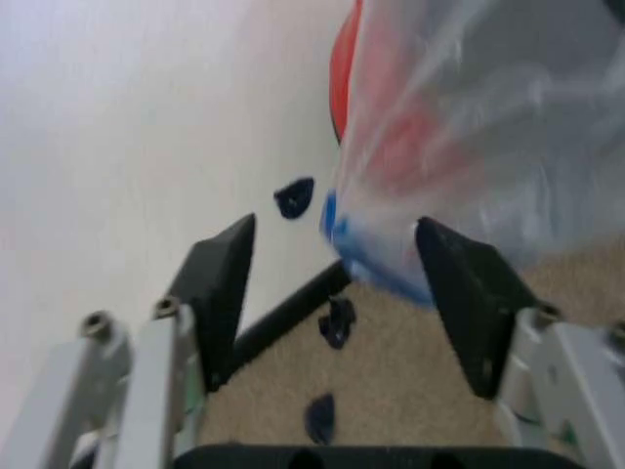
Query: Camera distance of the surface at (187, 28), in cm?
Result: 34.2 centimeters
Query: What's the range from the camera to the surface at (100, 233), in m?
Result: 0.372 meters
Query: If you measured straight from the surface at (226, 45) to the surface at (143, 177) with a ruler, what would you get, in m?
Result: 0.151 meters
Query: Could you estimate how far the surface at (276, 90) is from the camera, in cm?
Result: 41.2 centimeters
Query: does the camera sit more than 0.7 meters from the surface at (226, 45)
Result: no
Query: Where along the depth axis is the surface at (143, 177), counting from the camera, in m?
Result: 0.373 meters
